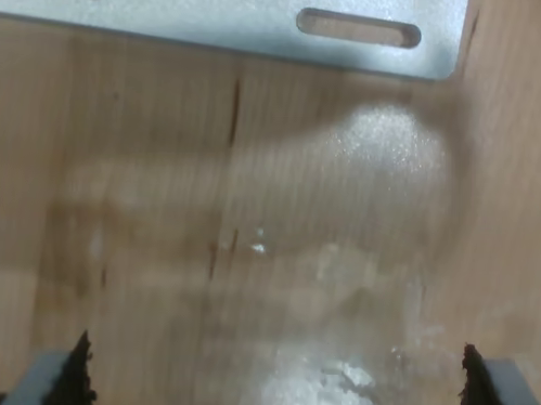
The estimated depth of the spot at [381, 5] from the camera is 15.9 cm.
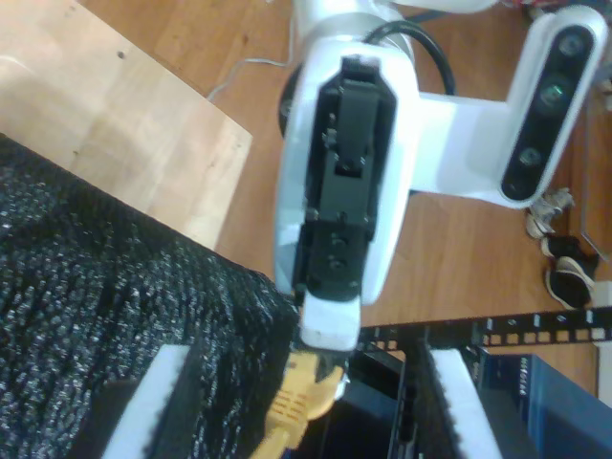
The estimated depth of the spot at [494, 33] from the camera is 301.9 cm.
